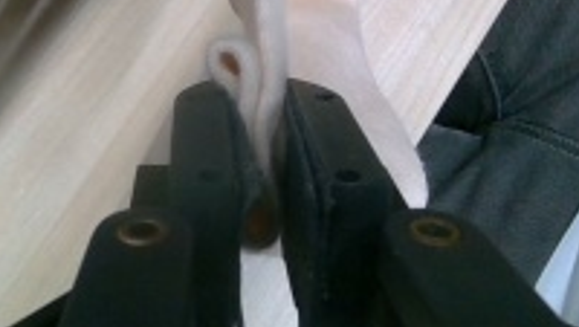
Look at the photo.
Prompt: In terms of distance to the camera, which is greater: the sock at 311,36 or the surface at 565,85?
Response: the surface at 565,85

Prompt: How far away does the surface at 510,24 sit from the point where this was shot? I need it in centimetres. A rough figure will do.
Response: 43 cm

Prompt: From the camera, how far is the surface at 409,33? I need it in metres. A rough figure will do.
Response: 0.27 m

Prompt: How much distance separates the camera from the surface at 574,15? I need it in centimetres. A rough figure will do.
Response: 42 cm

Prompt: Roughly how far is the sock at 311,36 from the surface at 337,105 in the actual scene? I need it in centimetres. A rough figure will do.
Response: 5 cm

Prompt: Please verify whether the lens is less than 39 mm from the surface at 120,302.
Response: no

